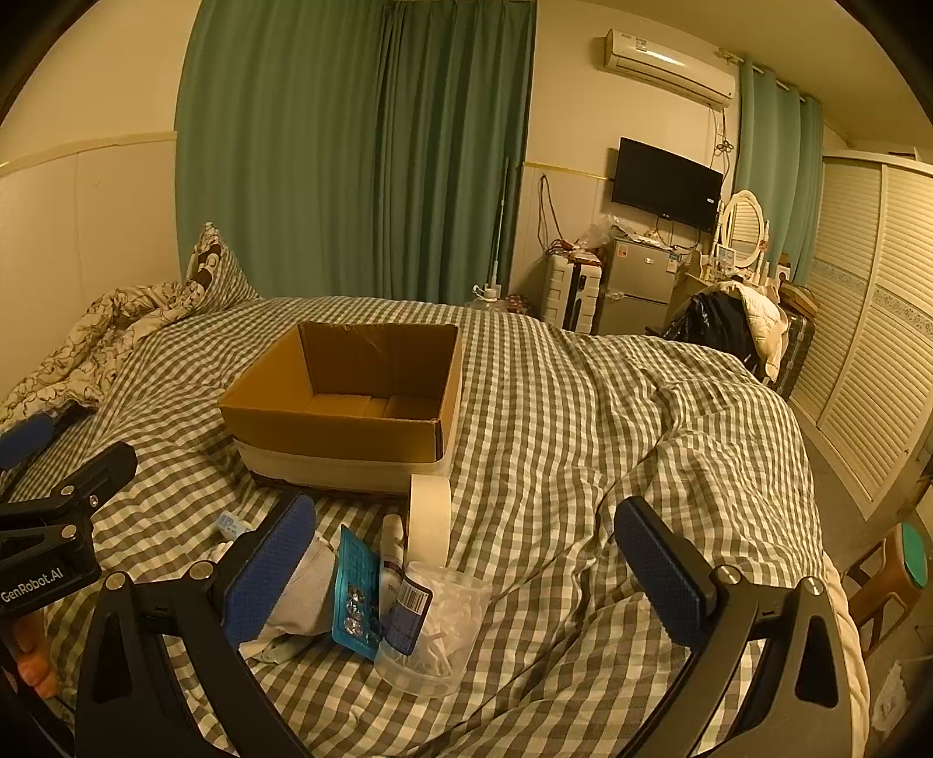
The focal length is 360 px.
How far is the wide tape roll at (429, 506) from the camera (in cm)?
25.7
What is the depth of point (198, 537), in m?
0.250
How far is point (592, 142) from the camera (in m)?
1.722
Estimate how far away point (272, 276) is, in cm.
125.7
